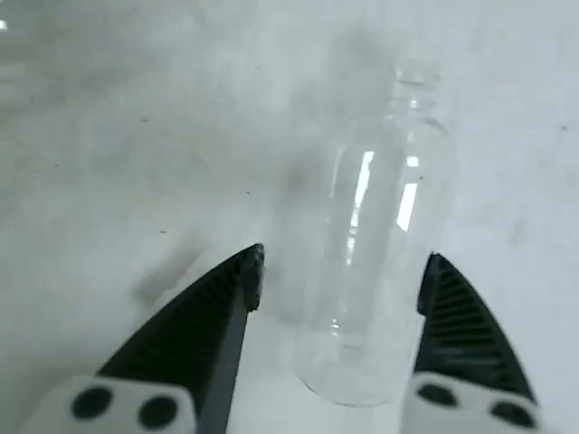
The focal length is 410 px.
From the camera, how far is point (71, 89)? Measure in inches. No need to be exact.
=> Its depth is about 6 inches.
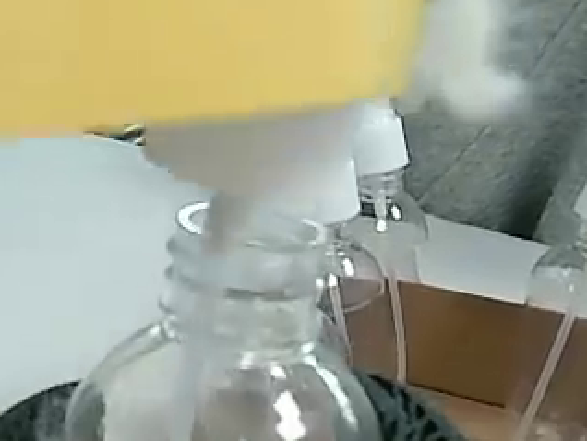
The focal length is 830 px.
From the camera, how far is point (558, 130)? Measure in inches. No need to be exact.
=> Its depth is about 21 inches.
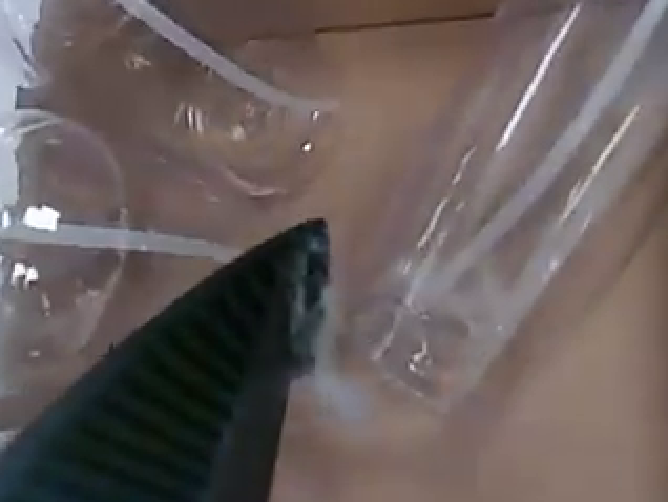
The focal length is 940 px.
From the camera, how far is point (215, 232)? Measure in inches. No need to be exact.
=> Its depth is about 9 inches.
